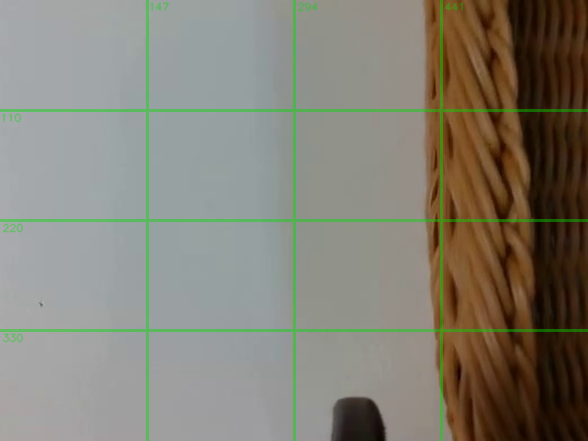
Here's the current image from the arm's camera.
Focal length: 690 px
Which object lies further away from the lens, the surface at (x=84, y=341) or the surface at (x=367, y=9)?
the surface at (x=367, y=9)
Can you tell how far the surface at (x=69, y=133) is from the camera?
7.7 in
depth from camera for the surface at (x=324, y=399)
7.9 in
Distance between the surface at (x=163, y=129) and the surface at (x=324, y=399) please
3.6 in
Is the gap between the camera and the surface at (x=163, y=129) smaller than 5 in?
nope
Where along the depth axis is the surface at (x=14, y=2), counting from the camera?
7.7 in
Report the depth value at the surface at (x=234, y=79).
8.3 in
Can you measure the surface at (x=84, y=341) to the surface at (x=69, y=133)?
2.3 in
